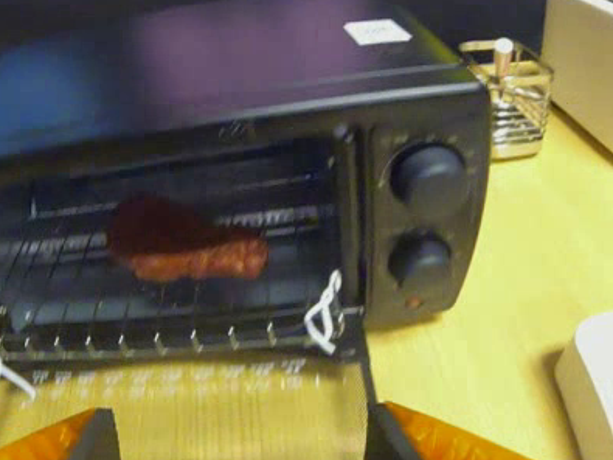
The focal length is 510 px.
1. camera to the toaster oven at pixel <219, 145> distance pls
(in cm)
21.2 cm
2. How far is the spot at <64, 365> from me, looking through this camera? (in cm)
30.2 cm
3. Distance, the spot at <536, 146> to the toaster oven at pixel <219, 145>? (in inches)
14.9 in
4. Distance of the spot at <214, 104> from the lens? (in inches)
8.5 in
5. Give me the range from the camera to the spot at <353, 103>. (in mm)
208 mm
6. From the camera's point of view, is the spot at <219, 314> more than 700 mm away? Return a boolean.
False
